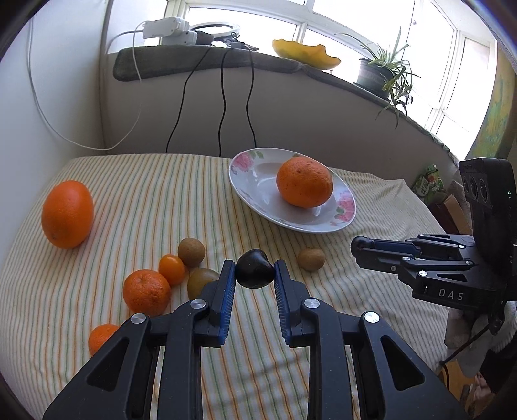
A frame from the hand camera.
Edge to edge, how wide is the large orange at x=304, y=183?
Roughly 70 mm.

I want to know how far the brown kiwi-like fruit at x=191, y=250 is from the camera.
Looks like 168 mm.

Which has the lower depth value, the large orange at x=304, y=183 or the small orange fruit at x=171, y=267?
The small orange fruit is closer.

